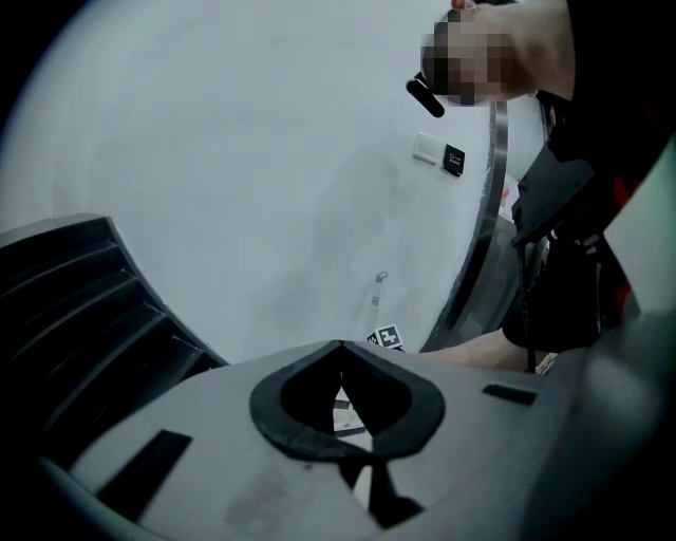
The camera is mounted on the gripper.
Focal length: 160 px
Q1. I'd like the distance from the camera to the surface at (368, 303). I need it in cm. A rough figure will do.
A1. 57 cm

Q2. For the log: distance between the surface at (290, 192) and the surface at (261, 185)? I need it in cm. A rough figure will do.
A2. 10 cm

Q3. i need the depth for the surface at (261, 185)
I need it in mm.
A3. 437 mm

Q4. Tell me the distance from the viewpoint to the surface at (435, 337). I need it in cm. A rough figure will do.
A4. 60 cm

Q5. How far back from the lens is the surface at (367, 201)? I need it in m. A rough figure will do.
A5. 0.47 m

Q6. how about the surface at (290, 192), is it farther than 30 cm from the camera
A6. yes

